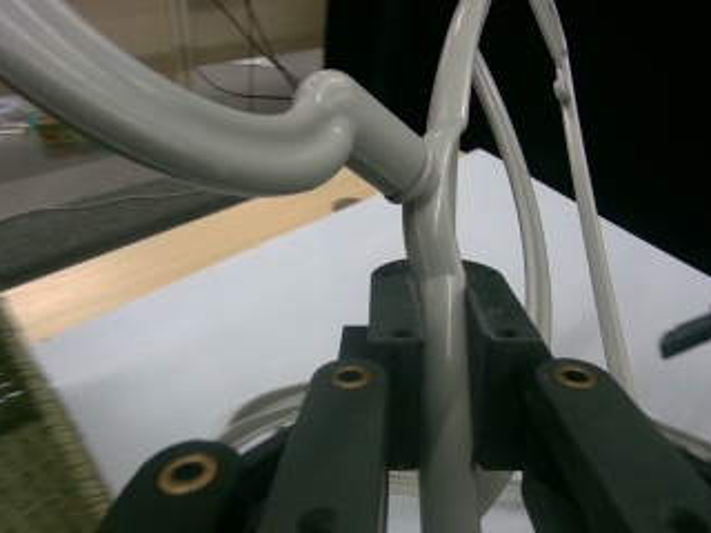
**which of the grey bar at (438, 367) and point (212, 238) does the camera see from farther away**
Point (212, 238), by depth.

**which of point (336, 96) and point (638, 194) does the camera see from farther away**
Point (638, 194), by depth.

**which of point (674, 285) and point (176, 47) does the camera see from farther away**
Point (176, 47), by depth.

